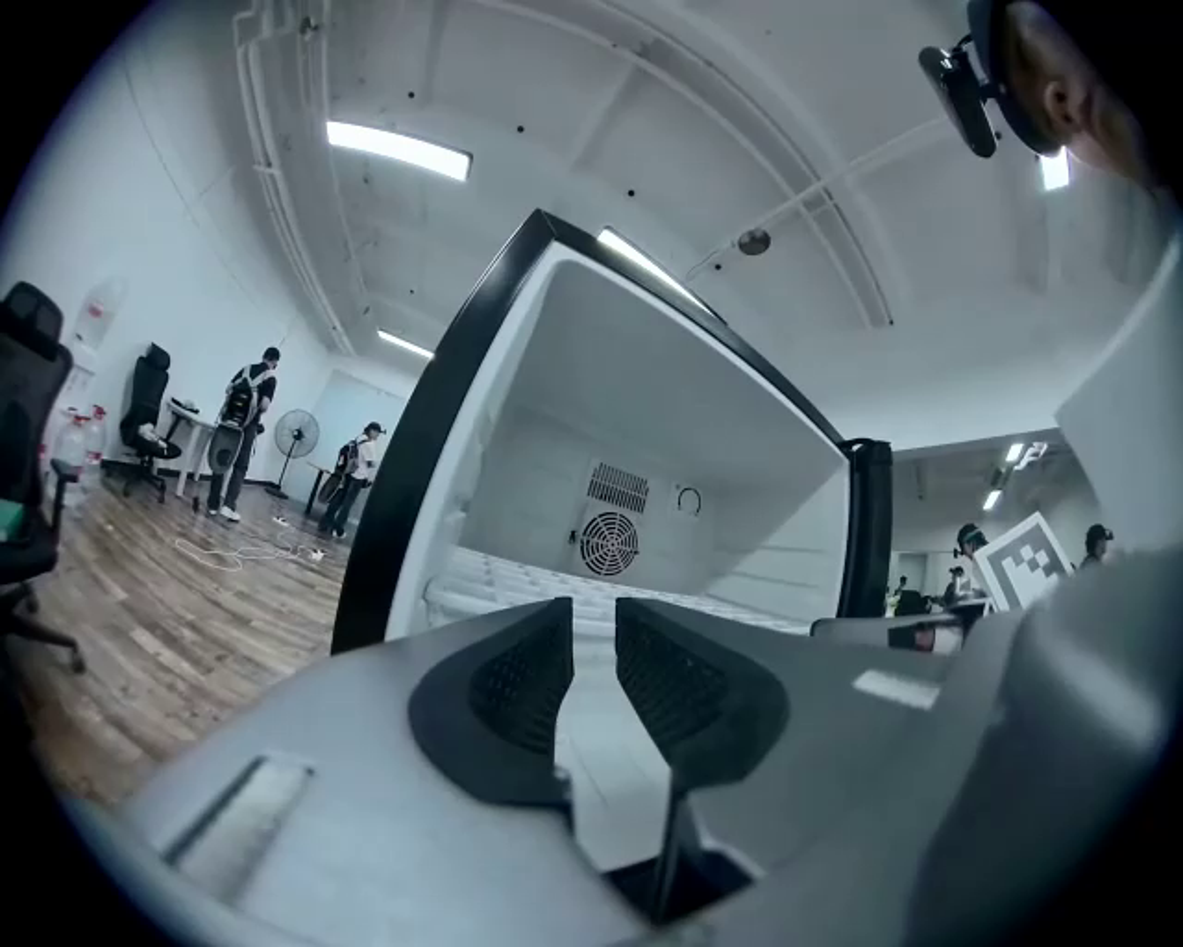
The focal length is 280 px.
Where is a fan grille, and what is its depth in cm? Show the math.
Location: (610, 548)
Edges: (609, 513), (609, 576)
Apparent span = 576 − 513 = 63 px
Actual span ≈ 7.9 cm
Depth = focal length × actual span ÷ apparent span = 280 × 7.9 ÷ 63 = 35.1 cm
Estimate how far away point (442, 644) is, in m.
0.06
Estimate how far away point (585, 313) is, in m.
0.17
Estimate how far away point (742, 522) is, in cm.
36.2
